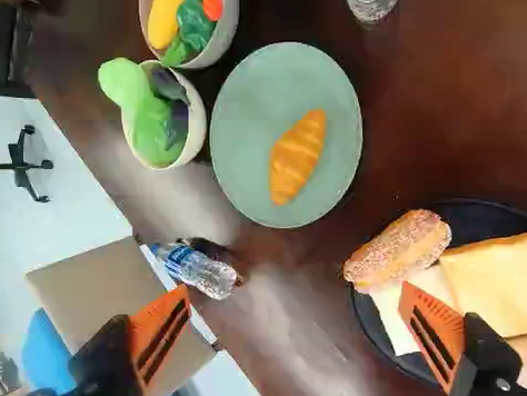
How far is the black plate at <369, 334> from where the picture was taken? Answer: roughly 39.6 cm
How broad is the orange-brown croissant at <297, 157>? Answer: roughly 6.6 cm
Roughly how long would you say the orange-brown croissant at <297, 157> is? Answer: roughly 13.0 cm
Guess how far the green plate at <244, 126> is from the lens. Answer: roughly 42.4 cm
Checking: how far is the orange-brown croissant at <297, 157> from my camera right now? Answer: roughly 36.0 cm
